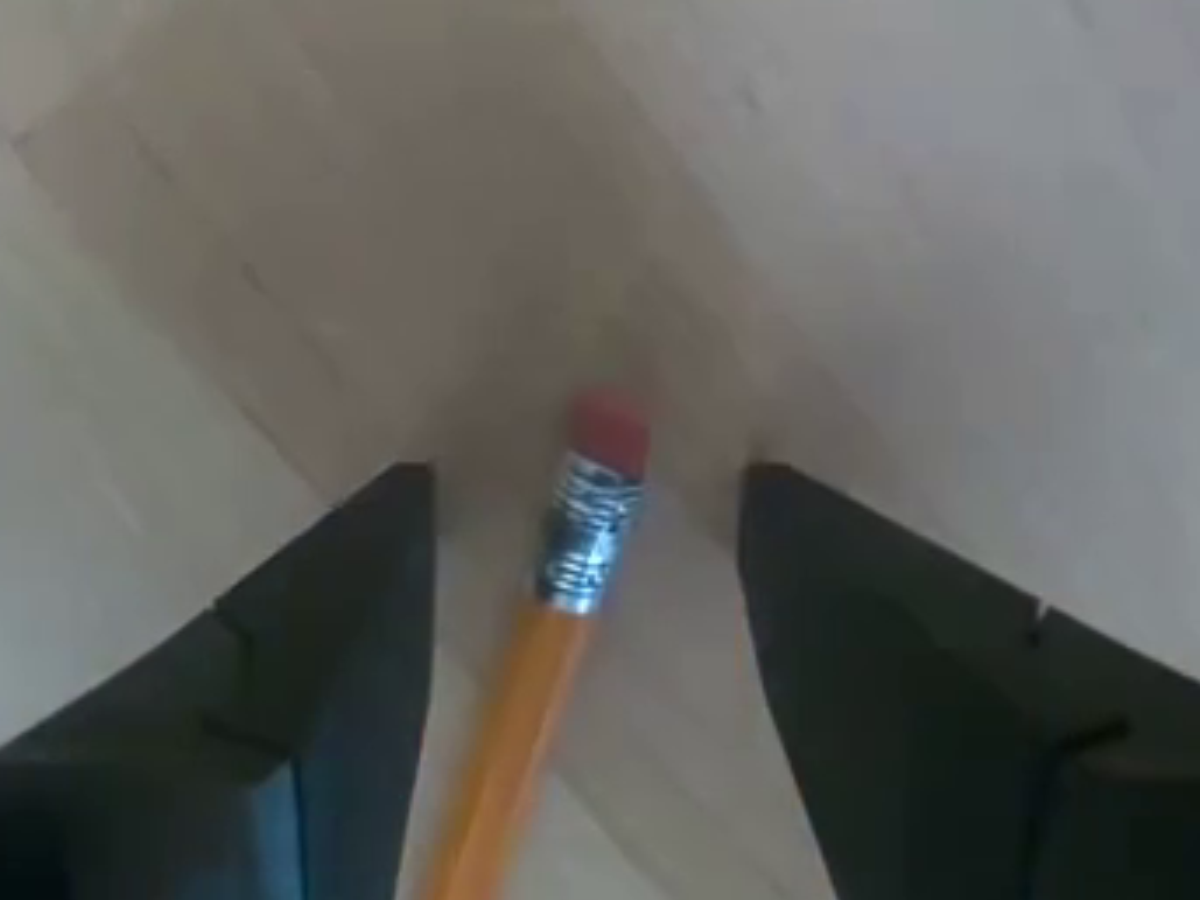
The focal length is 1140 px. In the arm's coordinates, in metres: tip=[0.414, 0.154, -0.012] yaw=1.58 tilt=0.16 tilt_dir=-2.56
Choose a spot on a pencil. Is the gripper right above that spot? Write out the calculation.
Pencil: pixel (540, 695)
Going straight down, the gripper lands at: (617, 513)
Error right in the image ≈ -0.007 m
Error up in the image ≈ -0.020 m
Image right, in the arm's axes = (cos(yaw), sin(yaw)) = (cos(1.58), sin(1.58)) = (-0.009, 1.000)
Image up, in the arm's axes = (-sin(yaw), cos(yaw)) = (-1.000, -0.009)
Move = error right × image right + error up × image up = -0.007 × (-0.009, 1.000) + (-0.020) × (-1.000, -0.009) = (0.020, -0.007) m
Target = tip + move = (0.414, 0.154) + (0.020, -0.007) = (0.434, 0.147) m
Length of the move = √(0.020² + (-0.007)²) = 0.021 m
Lined up (within 0.02 m)? 0.021 ≥ 0.02, so no
